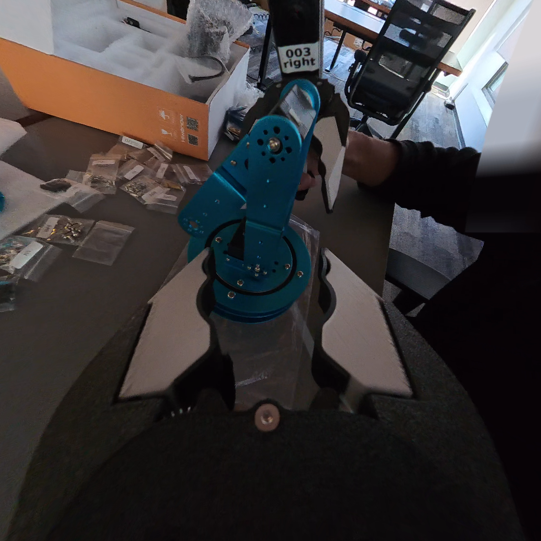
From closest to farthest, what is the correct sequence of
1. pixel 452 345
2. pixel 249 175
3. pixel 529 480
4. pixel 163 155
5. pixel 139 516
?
pixel 139 516 < pixel 249 175 < pixel 529 480 < pixel 452 345 < pixel 163 155

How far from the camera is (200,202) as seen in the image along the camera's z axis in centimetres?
15.0

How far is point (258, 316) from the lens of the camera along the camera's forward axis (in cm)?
20.0

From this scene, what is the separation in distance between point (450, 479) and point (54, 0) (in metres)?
0.665

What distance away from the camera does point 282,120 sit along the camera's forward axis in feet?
0.324

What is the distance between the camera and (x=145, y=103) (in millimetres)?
325

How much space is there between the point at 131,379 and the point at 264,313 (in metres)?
0.137

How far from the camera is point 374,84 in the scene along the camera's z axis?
5.676 ft

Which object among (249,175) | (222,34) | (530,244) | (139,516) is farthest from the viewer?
(222,34)

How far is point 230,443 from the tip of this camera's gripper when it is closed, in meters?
0.117

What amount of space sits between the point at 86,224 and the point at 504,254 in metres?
0.516

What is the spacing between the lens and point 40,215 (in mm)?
264

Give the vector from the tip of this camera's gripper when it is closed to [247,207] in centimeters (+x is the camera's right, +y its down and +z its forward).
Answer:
(-1.4, -2.5, -1.1)

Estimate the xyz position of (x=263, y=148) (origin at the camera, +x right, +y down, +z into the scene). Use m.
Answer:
(-0.004, -0.059, 0.109)

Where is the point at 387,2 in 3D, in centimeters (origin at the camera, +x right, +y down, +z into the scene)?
(137.5, -316.0, 267.2)

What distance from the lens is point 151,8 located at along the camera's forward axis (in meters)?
0.473

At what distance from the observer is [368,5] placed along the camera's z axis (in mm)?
2690

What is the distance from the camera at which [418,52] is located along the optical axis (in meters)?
1.518

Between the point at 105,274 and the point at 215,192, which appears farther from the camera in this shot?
the point at 105,274

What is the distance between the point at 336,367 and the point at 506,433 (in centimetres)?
28.8

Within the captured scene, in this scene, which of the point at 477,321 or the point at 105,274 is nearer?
the point at 105,274

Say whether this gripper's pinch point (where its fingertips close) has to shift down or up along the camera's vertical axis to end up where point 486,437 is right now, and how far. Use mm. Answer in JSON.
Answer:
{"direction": "down", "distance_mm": 53}

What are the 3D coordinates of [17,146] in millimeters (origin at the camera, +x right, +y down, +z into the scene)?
(-346, -169, 310)

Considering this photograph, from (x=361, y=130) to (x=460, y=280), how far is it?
2266 millimetres

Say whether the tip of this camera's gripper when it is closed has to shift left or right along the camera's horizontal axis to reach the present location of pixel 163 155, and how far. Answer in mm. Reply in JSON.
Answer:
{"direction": "left", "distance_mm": 175}

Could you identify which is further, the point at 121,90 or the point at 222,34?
the point at 222,34

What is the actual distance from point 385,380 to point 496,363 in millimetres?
291
